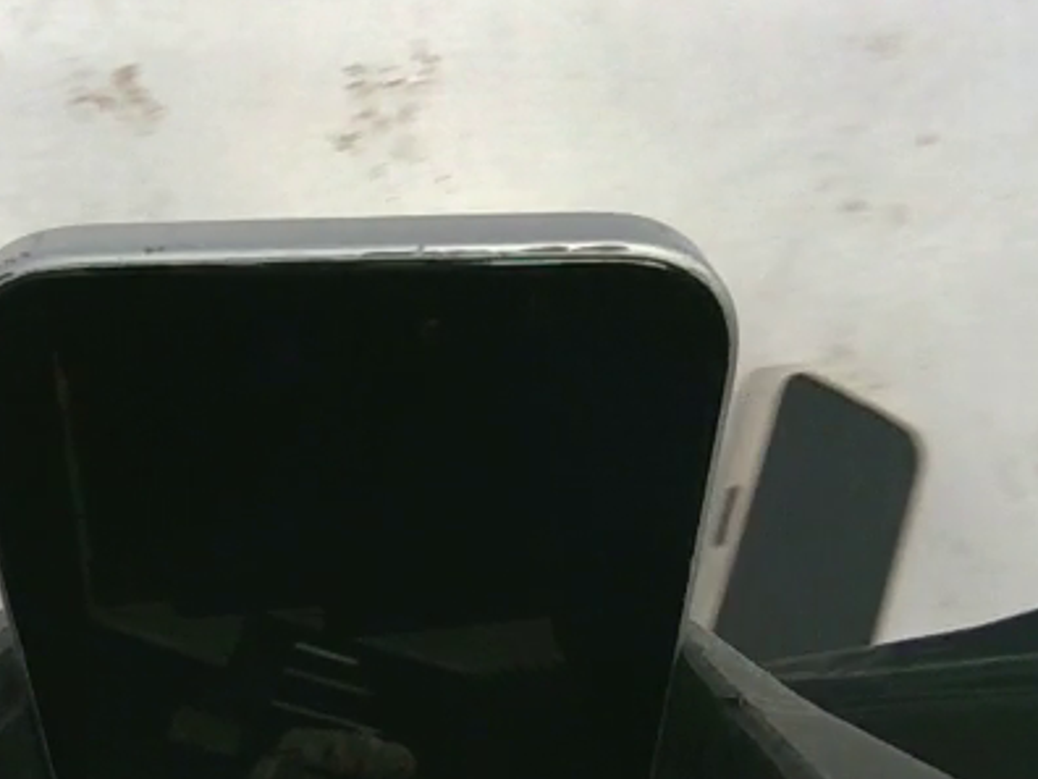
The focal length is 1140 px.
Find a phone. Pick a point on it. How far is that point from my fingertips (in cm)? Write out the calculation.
Where the fingertips would meet: pixel (358, 631), depth ≈ 14.9 cm
Phone: pixel (344, 434), depth ≈ 10.4 cm
Forward = object depth - fingertip depth = 10.4 - 14.9 = -4.5 cm
Right of the fingertips ≈ 0.0 cm
Down from the fingertips ≈ -2.3 cm
Distance = √(forward² + right² + down²) = √((-4.5)² + 0.0² + (-2.3)²) = 5.1 cm
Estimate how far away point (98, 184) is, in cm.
26.6
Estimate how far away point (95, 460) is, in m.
0.103
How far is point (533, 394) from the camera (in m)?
0.103
